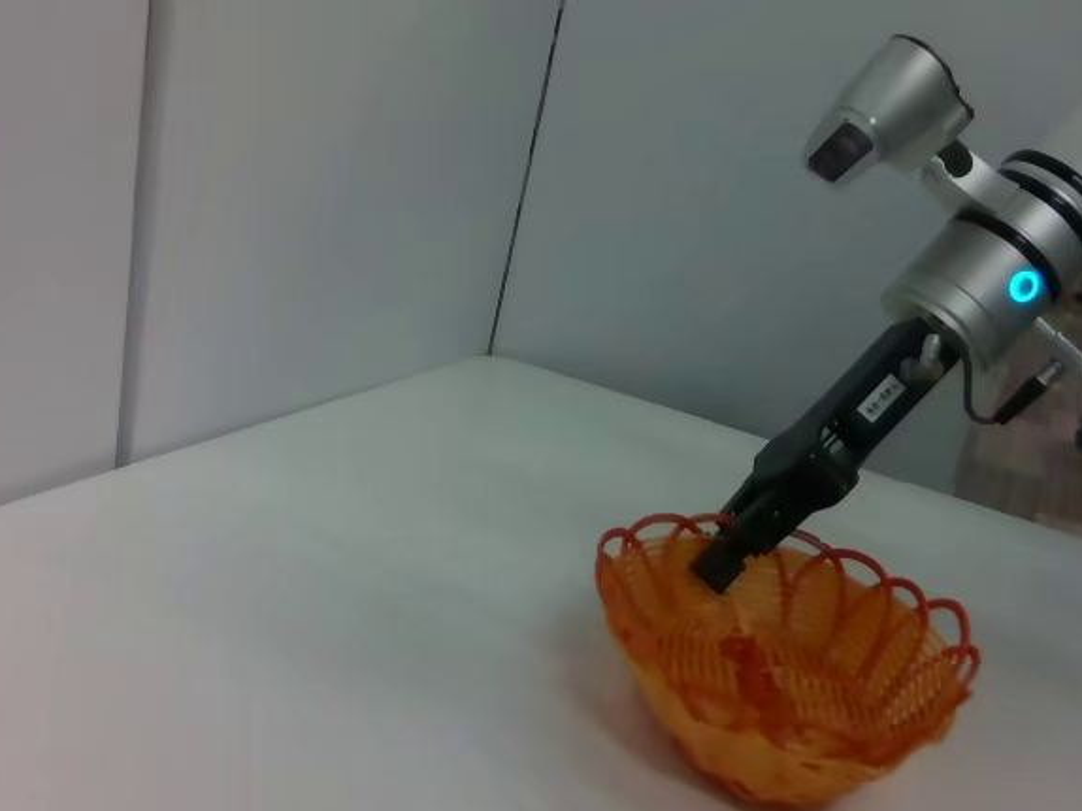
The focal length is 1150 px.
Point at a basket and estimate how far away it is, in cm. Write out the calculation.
Location: (754, 708)
Opposite edges: (603, 605), (949, 729)
Span in the image = √((949 − 603)² + (729 − 605)²) = 368 px
Actual span ≈ 12.6 cm
Distance = focal length × actual span ÷ span in the image = 1150 × 12.6 ÷ 368 = 39.4 cm
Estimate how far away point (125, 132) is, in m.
0.478
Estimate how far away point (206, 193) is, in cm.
53.7
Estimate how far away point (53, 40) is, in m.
0.431
